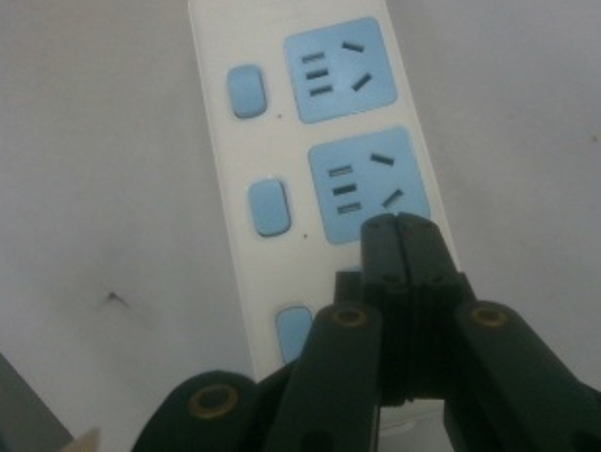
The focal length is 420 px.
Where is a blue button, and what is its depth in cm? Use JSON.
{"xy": [245, 88], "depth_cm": 14.2}
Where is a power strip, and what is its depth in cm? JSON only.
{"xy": [322, 160], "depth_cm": 13.8}
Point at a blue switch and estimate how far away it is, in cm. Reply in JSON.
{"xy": [293, 319], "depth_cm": 13.1}
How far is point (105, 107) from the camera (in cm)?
17.5
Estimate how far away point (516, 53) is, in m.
0.172
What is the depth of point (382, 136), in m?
0.139
